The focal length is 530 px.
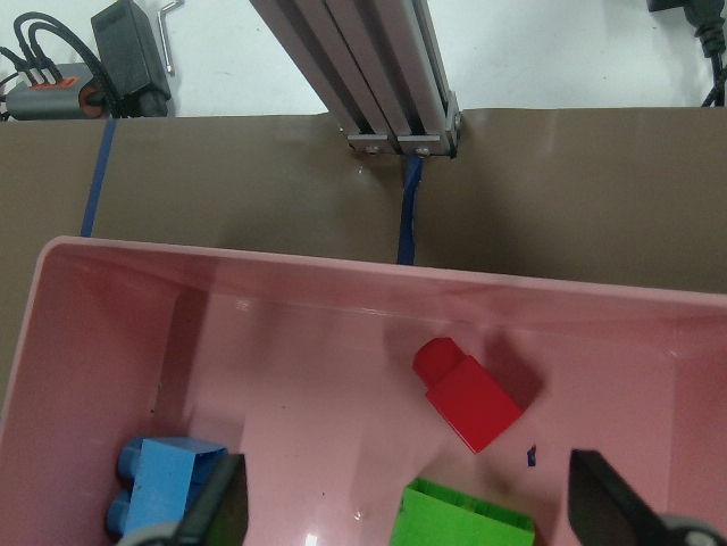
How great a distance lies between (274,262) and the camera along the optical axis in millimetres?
229

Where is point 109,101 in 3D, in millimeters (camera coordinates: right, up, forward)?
(-229, 153, 472)

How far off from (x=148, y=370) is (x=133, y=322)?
0.04 metres

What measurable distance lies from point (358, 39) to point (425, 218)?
126 millimetres

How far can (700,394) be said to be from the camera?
24.1 cm

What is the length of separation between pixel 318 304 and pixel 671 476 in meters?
0.21

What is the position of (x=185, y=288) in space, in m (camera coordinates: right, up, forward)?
(-0.120, -0.010, 0.351)

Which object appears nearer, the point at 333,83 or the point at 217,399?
the point at 333,83

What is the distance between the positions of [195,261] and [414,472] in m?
0.17

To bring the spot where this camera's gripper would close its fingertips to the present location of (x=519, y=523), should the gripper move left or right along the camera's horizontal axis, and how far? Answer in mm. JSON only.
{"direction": "right", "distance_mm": 65}

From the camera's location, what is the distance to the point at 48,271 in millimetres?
270

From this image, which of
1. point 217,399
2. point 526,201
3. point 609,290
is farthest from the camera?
point 217,399

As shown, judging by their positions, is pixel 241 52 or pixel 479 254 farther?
pixel 241 52

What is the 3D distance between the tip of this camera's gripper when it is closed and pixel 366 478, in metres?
0.15

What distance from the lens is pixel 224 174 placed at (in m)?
0.37

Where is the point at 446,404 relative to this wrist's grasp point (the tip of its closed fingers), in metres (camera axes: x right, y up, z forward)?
(0.029, -0.009, 0.107)

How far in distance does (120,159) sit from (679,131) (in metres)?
0.38

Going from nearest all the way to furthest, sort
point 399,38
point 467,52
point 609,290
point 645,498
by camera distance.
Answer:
point 609,290
point 399,38
point 645,498
point 467,52

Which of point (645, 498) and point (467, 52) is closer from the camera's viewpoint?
point (645, 498)

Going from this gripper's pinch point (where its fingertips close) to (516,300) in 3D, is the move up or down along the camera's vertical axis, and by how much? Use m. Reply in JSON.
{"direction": "up", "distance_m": 0.046}

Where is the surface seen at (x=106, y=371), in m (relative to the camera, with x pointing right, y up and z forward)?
(-0.152, -0.058, 0.310)

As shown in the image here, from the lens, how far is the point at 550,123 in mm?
314

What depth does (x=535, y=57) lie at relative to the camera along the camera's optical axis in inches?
16.02

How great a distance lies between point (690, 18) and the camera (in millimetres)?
373

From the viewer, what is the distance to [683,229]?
0.927 ft

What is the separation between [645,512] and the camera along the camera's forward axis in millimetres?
111

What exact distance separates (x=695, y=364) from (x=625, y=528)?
172mm
